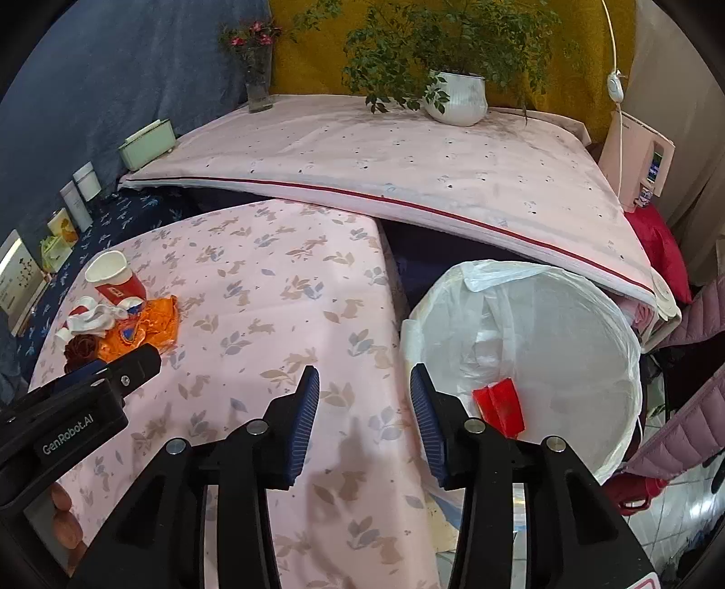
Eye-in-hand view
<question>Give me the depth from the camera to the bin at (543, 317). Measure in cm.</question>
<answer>30.3cm</answer>
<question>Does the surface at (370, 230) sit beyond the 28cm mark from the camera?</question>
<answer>yes</answer>
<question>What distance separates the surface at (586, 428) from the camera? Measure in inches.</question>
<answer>8.8in</answer>
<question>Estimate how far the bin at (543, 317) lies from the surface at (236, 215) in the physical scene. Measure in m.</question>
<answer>0.467m</answer>
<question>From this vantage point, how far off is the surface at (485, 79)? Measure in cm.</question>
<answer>45.5cm</answer>
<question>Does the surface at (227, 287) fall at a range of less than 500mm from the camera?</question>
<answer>yes</answer>
